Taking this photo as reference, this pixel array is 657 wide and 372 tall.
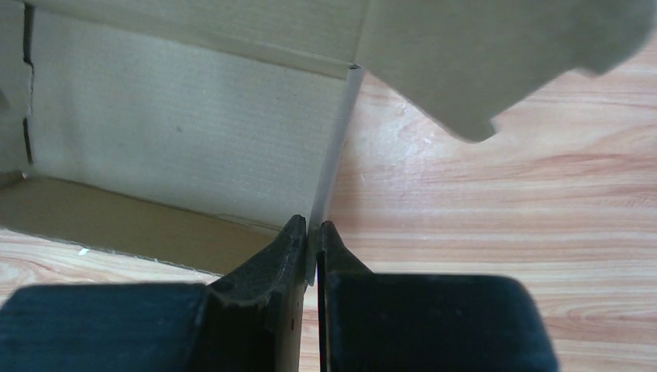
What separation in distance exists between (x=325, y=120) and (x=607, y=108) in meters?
0.140

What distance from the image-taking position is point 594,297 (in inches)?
7.34

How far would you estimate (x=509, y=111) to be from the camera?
0.166 metres

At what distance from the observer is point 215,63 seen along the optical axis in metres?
0.164

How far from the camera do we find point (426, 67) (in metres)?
0.157

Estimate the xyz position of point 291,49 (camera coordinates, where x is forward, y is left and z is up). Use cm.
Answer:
(15.9, 1.6, 6.4)

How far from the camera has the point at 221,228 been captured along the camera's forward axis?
0.181 meters

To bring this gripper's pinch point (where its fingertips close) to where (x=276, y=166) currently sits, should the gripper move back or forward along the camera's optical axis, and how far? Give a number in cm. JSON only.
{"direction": "forward", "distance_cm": 2.5}

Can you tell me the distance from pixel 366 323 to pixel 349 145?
0.486ft

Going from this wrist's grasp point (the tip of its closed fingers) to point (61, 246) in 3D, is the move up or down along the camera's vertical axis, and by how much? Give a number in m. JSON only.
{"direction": "down", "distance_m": 0.020}

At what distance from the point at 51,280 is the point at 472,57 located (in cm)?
27.4

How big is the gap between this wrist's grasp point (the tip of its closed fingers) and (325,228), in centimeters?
2.3

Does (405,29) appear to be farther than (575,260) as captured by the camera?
No

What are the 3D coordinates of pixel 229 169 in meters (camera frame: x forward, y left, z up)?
(0.176, 0.051, 0.008)

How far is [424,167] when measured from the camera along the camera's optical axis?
17.5cm

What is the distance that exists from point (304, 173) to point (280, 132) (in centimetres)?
2.4

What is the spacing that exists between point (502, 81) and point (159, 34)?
169mm

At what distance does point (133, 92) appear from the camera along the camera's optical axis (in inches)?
6.72

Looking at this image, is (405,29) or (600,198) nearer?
(405,29)

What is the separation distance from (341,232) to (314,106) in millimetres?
70

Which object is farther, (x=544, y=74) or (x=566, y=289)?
(x=566, y=289)

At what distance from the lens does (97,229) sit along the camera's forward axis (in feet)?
0.561

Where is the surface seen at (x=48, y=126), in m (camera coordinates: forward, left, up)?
(0.179, 0.151, 0.031)

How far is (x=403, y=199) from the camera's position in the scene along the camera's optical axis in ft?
0.590

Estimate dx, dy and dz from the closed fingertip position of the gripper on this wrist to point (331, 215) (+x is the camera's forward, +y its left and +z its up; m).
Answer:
(0.035, -0.010, 0.001)
